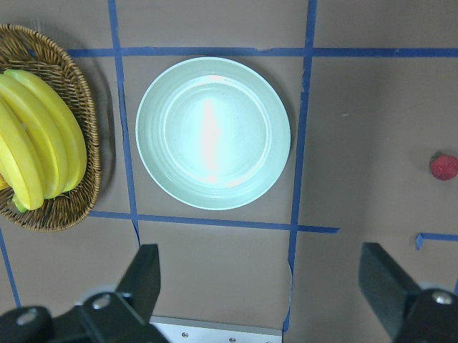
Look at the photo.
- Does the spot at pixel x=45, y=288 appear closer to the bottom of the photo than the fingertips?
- Yes.
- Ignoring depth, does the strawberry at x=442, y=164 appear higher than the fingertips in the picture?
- Yes.
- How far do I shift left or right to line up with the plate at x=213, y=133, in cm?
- Left by 4.5cm.
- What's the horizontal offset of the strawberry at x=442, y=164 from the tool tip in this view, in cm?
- Right by 23.1cm.
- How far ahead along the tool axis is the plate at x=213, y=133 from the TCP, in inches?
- ~11.3in.
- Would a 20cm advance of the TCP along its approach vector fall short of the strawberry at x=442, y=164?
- Yes.
